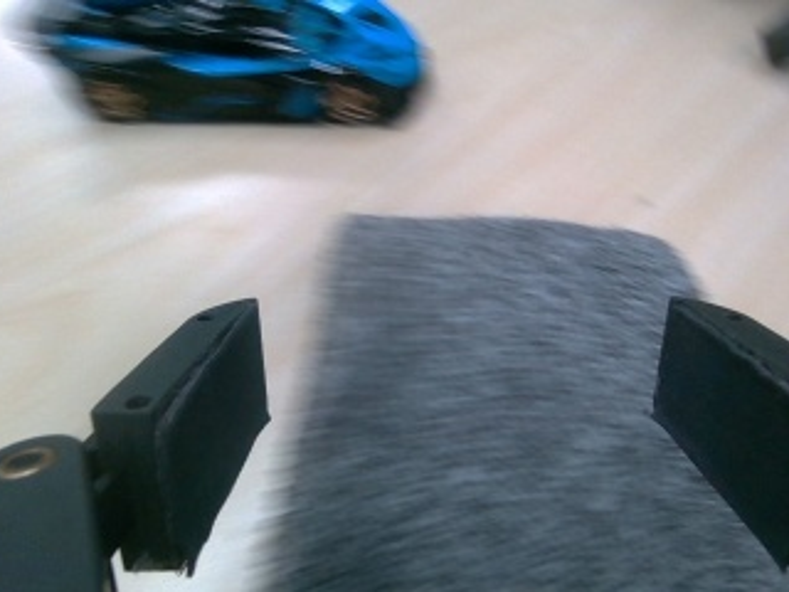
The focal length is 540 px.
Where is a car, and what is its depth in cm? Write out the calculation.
Position in the image: (242, 62)
Endpoints: (57, 62), (422, 62)
Size in the image = 422 − 57 = 365 px
Real size ≈ 14.2 cm
Depth = focal length × real size ÷ size in the image = 540 × 14.2 ÷ 365 = 21.0 cm
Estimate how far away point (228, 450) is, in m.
0.08
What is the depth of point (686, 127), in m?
0.24
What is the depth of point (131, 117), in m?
0.22
